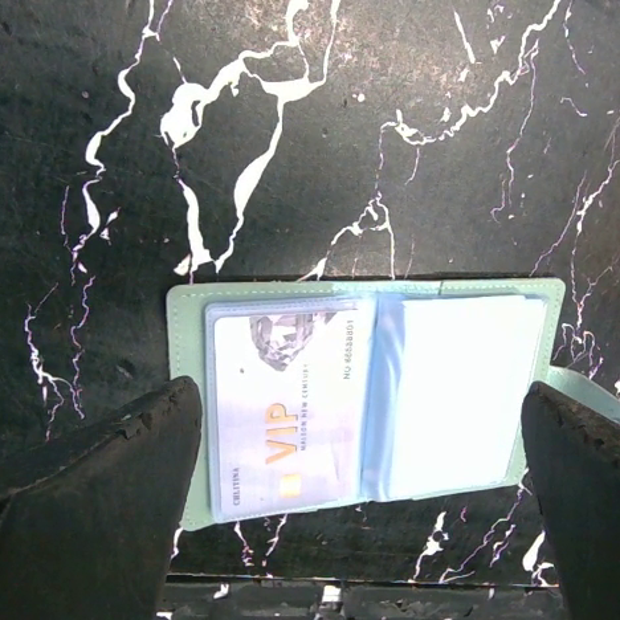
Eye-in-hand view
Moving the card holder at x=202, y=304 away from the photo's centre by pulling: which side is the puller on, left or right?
Left.
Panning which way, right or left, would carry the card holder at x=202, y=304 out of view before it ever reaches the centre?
Right.
